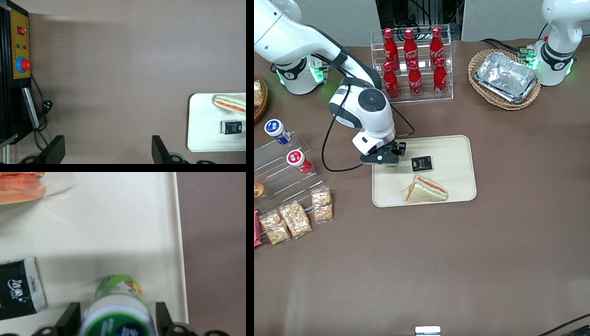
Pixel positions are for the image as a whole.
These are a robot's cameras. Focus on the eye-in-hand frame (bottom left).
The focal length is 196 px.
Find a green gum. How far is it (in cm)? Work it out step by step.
Pixel: (117, 328)
Edge pixels: (82, 319), (152, 319)
Size in pixels = 152 − 82 = 70 px
Real size ≈ 4.7 cm
Depth = focal length × real size / size in pixels = 196 × 4.7 / 70 = 13.2 cm
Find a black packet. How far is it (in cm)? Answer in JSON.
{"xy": [3, 292], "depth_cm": 17.7}
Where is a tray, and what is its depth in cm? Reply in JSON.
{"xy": [119, 215], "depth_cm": 20.3}
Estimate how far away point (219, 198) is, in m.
0.207
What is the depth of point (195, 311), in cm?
21.9
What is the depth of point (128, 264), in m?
0.208
